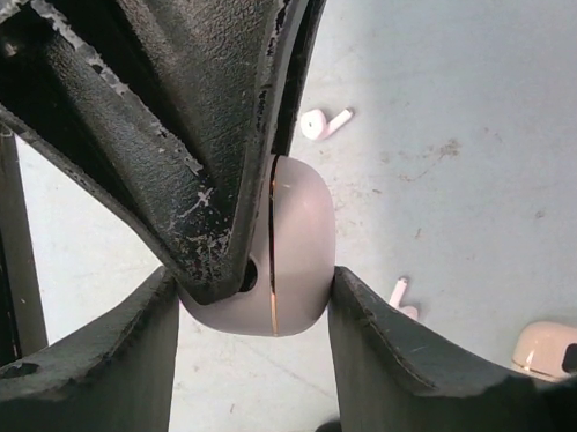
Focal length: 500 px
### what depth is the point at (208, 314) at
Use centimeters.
13.4

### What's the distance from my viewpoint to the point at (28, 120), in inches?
3.8

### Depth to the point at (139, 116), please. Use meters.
0.097

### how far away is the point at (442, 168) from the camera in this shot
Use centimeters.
31.4

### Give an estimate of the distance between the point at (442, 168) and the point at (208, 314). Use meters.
0.221

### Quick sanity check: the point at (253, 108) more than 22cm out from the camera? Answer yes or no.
no

